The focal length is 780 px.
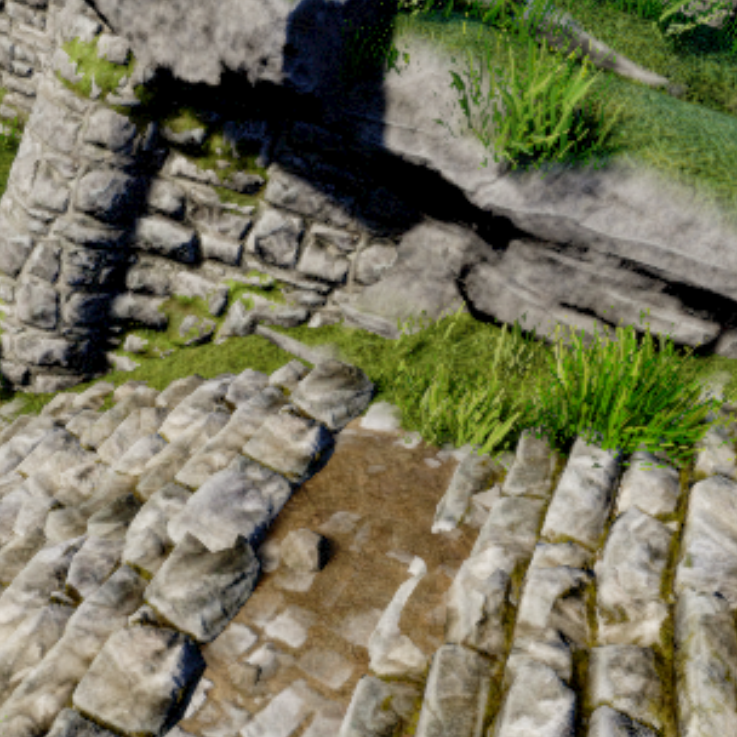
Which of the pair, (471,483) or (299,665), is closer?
(299,665)

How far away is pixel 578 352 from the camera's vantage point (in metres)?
5.59

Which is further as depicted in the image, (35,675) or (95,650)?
(95,650)

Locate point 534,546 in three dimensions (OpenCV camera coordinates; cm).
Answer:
(99, 113, 494)

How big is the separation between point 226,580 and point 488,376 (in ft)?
10.4

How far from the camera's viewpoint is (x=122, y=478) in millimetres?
5574

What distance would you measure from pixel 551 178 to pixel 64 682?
184 inches

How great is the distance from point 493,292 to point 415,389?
1.02 metres

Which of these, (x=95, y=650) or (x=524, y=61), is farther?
(x=524, y=61)

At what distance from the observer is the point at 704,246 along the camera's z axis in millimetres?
5720

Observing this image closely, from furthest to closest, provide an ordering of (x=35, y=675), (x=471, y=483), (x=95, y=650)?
(x=471, y=483)
(x=95, y=650)
(x=35, y=675)

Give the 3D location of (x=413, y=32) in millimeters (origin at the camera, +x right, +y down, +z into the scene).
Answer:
(258, -2528, 6743)

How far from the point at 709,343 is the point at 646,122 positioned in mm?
1600

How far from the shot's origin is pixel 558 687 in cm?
366

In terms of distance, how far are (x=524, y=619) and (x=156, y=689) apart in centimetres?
198

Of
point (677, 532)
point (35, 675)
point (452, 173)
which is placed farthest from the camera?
point (452, 173)

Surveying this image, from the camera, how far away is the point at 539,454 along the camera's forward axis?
5756mm

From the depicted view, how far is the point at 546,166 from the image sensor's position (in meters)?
6.10

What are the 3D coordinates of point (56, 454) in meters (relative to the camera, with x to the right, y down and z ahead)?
(-2.60, 0.71, 6.09)

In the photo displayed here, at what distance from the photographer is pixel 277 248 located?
24.3ft

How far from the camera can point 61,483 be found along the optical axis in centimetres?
569

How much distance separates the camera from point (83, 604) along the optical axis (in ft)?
13.3

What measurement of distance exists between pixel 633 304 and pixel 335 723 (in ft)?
12.6
